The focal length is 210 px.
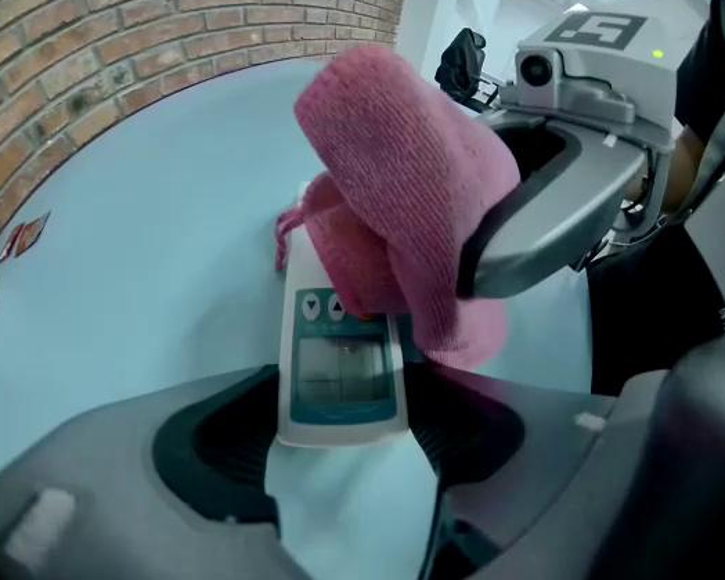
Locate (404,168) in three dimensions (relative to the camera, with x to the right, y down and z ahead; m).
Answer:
(0.013, -0.034, 0.054)

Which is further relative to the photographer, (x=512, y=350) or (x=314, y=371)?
(x=512, y=350)

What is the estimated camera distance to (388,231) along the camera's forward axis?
0.064m

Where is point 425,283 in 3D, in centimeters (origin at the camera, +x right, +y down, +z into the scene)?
(2.2, -0.2, 7.1)

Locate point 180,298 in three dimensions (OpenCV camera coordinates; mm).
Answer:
(-112, 8, 103)

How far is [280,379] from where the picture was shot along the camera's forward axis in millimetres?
66

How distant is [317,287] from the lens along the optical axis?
81 millimetres

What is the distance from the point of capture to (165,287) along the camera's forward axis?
10.2 centimetres

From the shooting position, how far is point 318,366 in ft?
0.232

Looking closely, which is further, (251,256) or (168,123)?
(168,123)

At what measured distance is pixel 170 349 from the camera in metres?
0.091

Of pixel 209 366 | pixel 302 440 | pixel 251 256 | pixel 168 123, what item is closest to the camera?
pixel 302 440

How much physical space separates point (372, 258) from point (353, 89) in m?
0.056

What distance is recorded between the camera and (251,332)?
0.347ft

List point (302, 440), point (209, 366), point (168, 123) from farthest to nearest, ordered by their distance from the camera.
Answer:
point (168, 123)
point (209, 366)
point (302, 440)

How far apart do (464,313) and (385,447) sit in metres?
0.078

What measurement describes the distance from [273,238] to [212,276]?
0.156 feet

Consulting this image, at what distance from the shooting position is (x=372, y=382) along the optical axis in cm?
7.0

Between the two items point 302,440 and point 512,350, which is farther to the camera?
point 512,350

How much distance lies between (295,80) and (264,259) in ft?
1.413

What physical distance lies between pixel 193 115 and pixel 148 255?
26.7 cm

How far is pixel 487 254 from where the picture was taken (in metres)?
0.064

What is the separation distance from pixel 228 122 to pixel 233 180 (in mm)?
139
